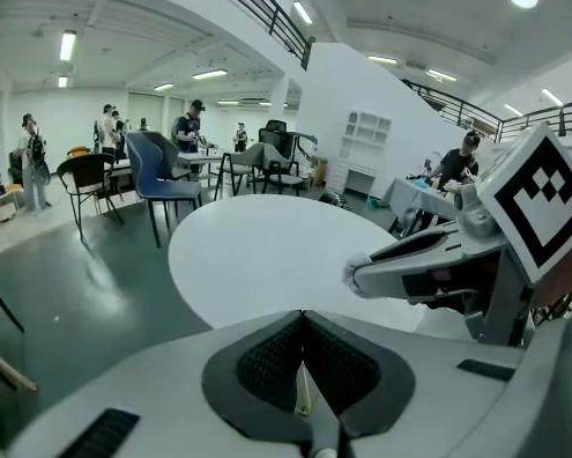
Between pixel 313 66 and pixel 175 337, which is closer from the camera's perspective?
pixel 175 337

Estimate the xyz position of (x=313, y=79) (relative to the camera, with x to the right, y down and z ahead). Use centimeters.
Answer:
(64.7, -386.9, 364.1)

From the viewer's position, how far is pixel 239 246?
300mm

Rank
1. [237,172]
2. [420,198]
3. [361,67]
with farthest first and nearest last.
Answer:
[361,67]
[237,172]
[420,198]

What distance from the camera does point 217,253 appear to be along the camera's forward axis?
10.73 inches

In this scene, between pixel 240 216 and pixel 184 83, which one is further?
pixel 184 83

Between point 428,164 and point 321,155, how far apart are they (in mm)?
2554

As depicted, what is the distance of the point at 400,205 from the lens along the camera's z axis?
1560mm

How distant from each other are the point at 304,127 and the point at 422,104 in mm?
2950

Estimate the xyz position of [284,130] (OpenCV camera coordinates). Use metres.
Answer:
(-0.038, -1.618, 2.639)

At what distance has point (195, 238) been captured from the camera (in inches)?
11.46

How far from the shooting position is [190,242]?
0.279m

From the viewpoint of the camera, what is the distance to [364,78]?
310.3cm

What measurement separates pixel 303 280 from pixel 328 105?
4.758 m

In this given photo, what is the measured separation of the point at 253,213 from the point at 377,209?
362.9 cm

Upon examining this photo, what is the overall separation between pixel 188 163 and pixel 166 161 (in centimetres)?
110.5

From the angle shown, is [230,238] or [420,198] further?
[420,198]

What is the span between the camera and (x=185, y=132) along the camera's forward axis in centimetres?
247.8

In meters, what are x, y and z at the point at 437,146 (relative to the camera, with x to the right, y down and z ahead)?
(3.426, -1.901, 2.938)

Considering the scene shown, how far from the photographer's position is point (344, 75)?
3.276m

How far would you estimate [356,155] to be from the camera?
12.458 ft

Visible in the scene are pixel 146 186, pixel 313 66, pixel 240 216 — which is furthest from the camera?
pixel 313 66

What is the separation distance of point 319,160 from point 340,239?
3.838 metres
